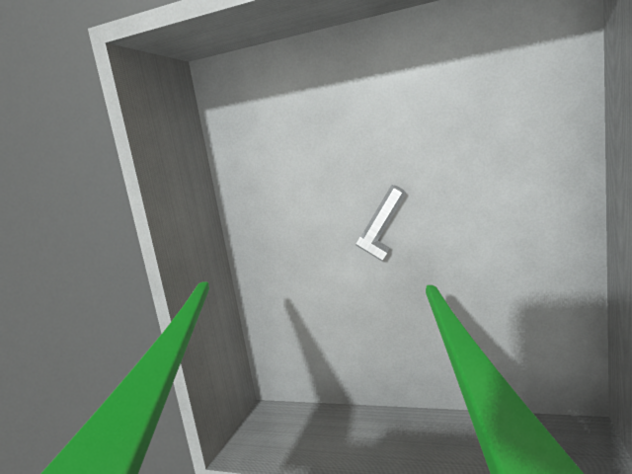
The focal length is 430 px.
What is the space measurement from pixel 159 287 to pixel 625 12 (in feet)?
0.645

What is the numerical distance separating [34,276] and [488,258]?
28.0 cm

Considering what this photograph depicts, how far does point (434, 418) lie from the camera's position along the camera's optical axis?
213mm

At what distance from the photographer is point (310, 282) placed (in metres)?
0.224

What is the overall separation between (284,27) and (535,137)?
11.3 centimetres

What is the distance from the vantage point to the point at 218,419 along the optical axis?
8.47 inches

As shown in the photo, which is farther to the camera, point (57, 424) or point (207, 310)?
point (57, 424)

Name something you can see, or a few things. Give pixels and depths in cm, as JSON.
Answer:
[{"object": "hex key", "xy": [380, 223], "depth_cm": 19.9}, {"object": "bin", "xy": [305, 170], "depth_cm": 21.0}]

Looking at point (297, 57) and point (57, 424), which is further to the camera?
point (57, 424)

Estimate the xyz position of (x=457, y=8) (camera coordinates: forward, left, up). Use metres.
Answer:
(0.175, -0.057, 0.092)

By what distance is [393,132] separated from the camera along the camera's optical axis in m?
0.194

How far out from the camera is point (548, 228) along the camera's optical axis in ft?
0.605

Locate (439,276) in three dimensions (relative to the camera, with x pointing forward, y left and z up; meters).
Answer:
(0.203, -0.058, -0.019)

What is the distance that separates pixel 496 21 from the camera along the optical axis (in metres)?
0.172

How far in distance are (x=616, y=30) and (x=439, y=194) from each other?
0.084m

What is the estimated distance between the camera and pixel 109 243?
0.261 meters

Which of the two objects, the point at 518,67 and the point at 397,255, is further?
the point at 397,255

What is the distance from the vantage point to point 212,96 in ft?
0.706
